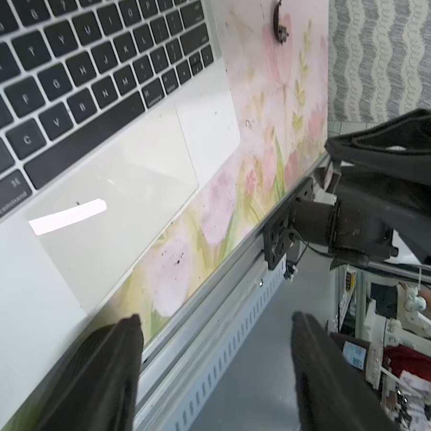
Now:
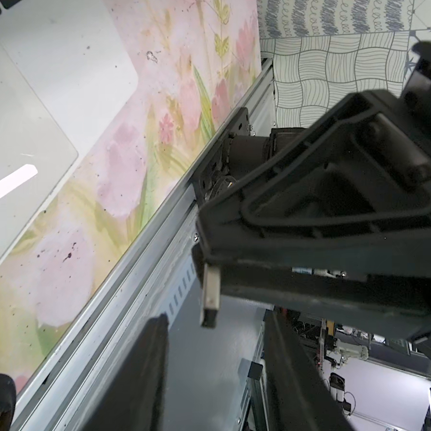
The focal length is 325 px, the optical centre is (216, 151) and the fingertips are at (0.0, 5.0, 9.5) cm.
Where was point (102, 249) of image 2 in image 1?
[197, 266]
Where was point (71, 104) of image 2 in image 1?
[201, 150]
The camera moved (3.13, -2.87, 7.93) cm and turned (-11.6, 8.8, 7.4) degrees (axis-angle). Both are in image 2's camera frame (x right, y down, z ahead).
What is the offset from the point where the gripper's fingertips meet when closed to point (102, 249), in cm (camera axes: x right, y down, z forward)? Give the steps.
In image 1: (197, 266)
Lens distortion: small
Corrected for the turn = (197, 266) rotated by (11.6, -8.8, -7.4) degrees = (159, 202)
Disparity in x = 159 - 102 = 57 px
Pixels from centre = 159 - 216 = -57 px
Depth = (focal length × move right - pixels from centre × move ahead) / disparity = (325 × 3.13 - (-57) × 7.93) / 57 = (1017.25 - (-452.01)) / 57 = 1469.26 / 57 = 25.8 cm
Right of the camera ≈ -9.1 cm
Down from the camera ≈ 7.3 cm
Offset = (right, down, depth) - fingertips = (-9.1, 7.3, 25.8) - (0.0, 5.0, 9.5) = (-9.1, 2.3, 16.3) cm
Would the fingertips close on that exact spot? no
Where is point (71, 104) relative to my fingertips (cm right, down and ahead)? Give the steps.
In image 1: (201, 150)
Lens distortion: small
Corrected for the turn = (201, 150) rotated by (11.6, -8.8, -7.4) degrees = (145, 88)
Disparity in x = 145 - 71 = 74 px
Pixels from centre = 145 - 216 = -71 px
Depth = (focal length × move right - pixels from centre × move ahead) / disparity = (325 × 3.13 - (-71) × 7.93) / 74 = (1017.25 - (-563.03)) / 74 = 1580.28 / 74 = 21.4 cm
Right of the camera ≈ -9.5 cm
Down from the camera ≈ -2.9 cm
Offset = (right, down, depth) - fingertips = (-9.5, -2.9, 21.4) - (0.0, 5.0, 9.5) = (-9.5, -7.9, 11.9) cm
Would the fingertips close on that exact spot? no
